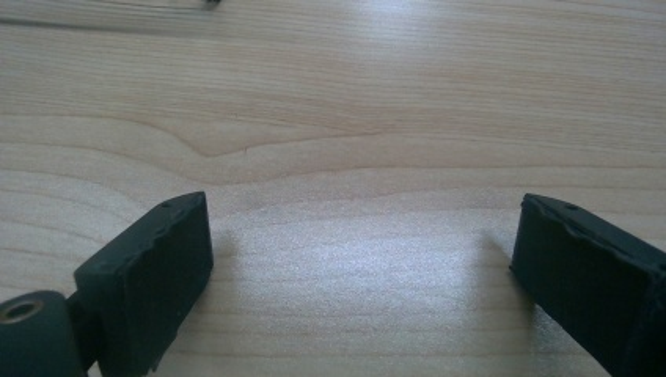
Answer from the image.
Question: Is it the case that the surface at (283, 22) is closer to the camera than the surface at (525, 278)?
Answer: no

Question: Check: the surface at (633, 110) nearer than 200 millimetres to camera?
Answer: yes

Question: For this image, determine the depth of the surface at (567, 33).
Answer: 150 millimetres

